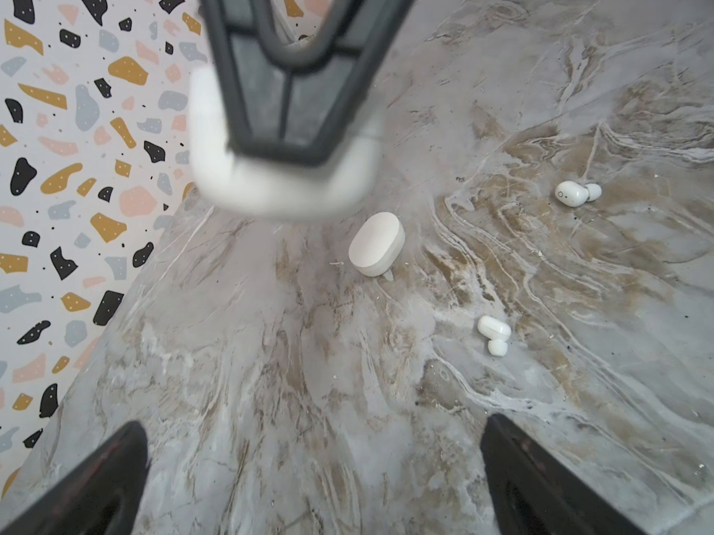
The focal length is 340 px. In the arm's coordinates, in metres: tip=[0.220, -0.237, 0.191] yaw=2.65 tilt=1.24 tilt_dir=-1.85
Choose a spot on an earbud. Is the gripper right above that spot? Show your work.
Earbud: at (571, 192)
Where the gripper would land: (458, 507)
Offset right in the image ≈ 0.139 m
Offset up in the image ≈ 0.173 m
Image right, in the arm's axes = (cos(yaw), sin(yaw)) = (cos(2.65), sin(2.65)) = (-0.882, 0.472)
Image up, in the arm's axes = (-sin(yaw), cos(yaw)) = (-0.472, -0.882)
Move = offset right · image right + offset up · image up = 0.139 · (-0.882, 0.472) + 0.173 · (-0.472, -0.882) = (-0.204, -0.087) m
Target = tip + move = (0.220, -0.237) + (-0.204, -0.087) = (0.016, -0.324) m
Length of the move = √((-0.204)² + (-0.087)²) = 0.222 m
Lined up (within 0.02 m)? 0.222 ≥ 0.02, so no
